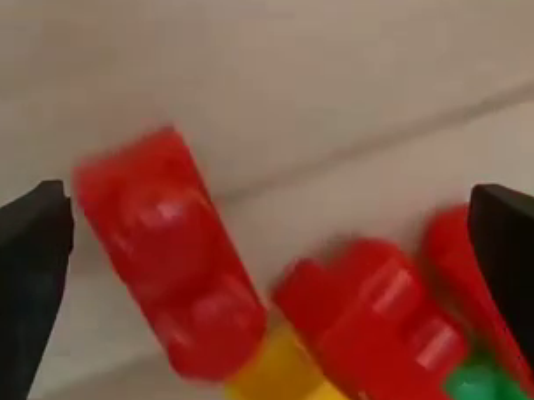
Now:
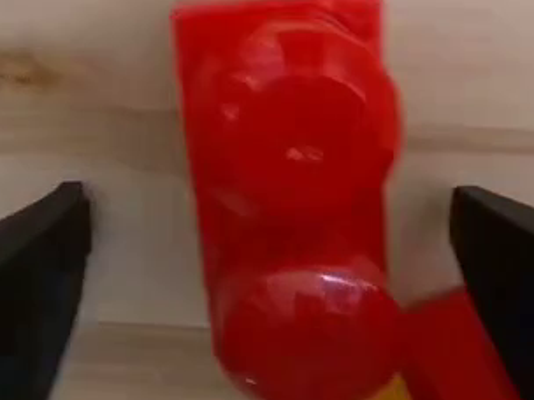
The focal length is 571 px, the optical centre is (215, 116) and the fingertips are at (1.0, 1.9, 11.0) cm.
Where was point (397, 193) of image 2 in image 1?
[238, 225]
